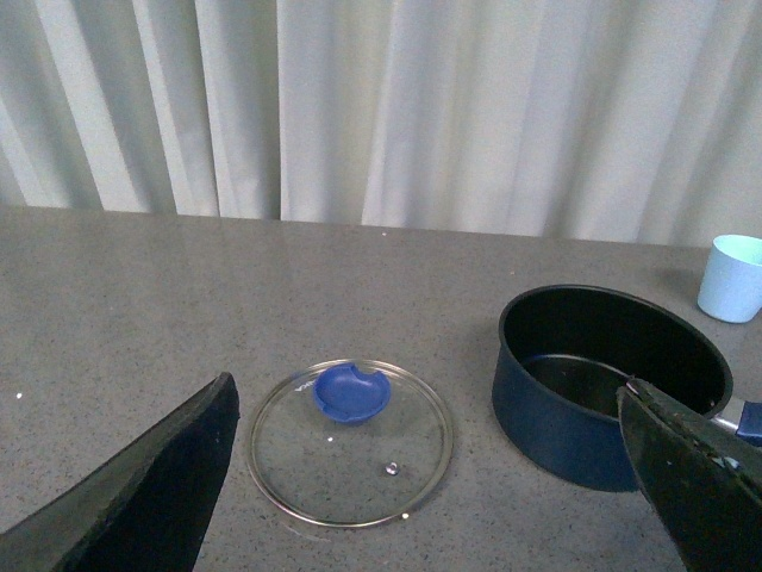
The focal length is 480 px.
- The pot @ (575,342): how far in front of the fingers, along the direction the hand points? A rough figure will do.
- 0.30 m.
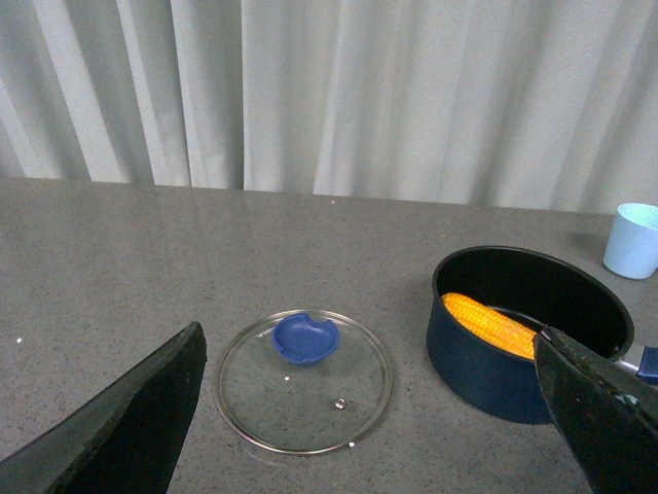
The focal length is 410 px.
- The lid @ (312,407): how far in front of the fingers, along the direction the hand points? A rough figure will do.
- 0.17 m.
